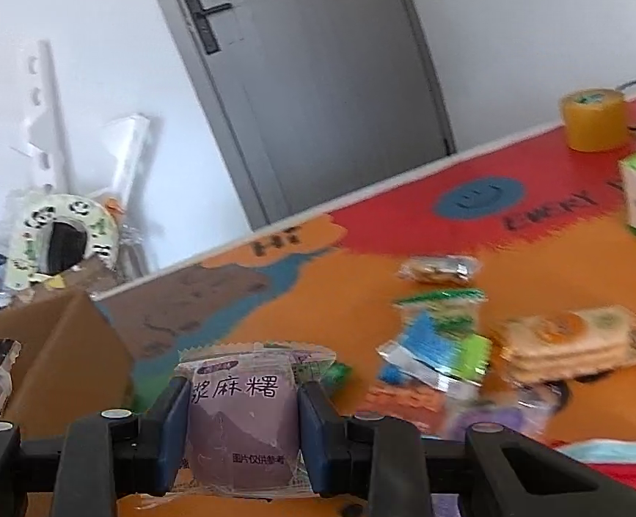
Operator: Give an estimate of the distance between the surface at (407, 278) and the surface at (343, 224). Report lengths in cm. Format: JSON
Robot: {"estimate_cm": 15.2}
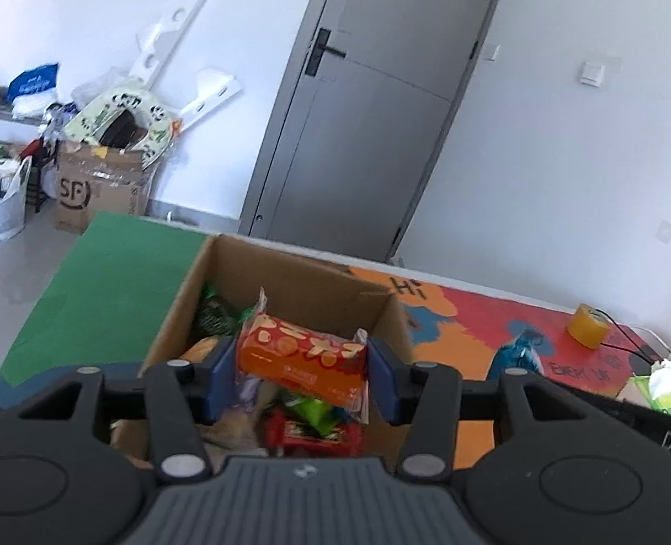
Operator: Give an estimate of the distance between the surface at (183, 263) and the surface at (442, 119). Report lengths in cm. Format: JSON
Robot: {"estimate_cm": 181.0}
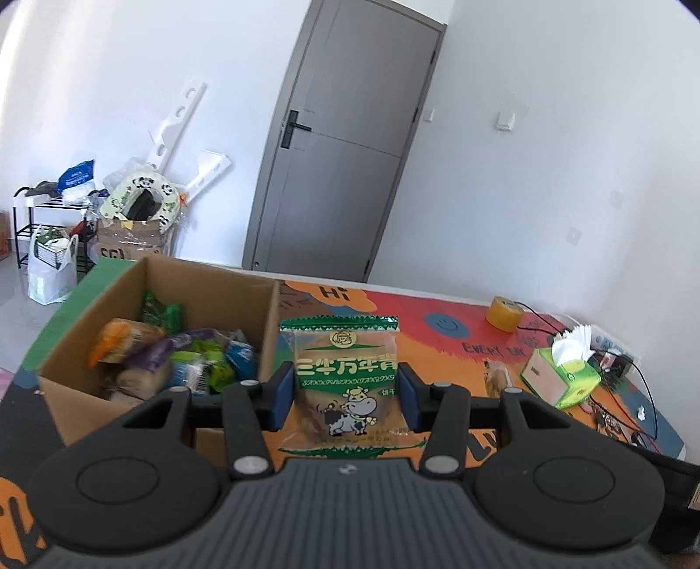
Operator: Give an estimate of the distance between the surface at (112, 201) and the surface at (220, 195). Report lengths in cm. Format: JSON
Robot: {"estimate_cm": 64.0}
